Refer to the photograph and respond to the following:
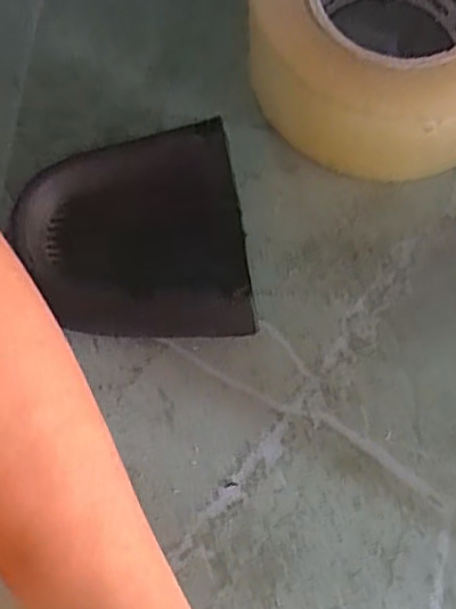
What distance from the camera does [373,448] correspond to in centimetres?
29.7

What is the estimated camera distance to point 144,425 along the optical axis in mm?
305

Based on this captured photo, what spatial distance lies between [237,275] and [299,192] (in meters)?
0.08

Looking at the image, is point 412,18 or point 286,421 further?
point 412,18

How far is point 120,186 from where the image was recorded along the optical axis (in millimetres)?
322

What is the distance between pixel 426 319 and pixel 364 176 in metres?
0.08

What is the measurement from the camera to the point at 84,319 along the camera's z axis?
0.30 meters

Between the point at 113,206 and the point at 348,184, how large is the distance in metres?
0.12

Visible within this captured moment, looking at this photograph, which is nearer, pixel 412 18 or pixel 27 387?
pixel 27 387

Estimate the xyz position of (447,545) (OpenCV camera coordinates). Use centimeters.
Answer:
(9.7, 10.7, 28.1)

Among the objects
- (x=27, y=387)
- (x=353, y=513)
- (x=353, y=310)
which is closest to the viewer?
(x=27, y=387)

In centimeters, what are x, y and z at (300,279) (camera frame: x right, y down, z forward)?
(3.5, -1.1, 32.8)

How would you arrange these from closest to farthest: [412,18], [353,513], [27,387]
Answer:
[27,387], [353,513], [412,18]

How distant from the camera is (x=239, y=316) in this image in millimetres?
296

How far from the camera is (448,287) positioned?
1.058ft

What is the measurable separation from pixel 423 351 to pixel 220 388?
0.320 ft

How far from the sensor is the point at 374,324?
320 mm

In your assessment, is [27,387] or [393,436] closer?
[27,387]

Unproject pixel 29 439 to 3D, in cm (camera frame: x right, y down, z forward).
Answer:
(-5.8, 4.0, 19.5)

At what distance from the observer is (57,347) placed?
8.49 inches

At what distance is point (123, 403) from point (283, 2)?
0.20 metres

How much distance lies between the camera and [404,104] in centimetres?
30.2

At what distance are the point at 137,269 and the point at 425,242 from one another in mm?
141
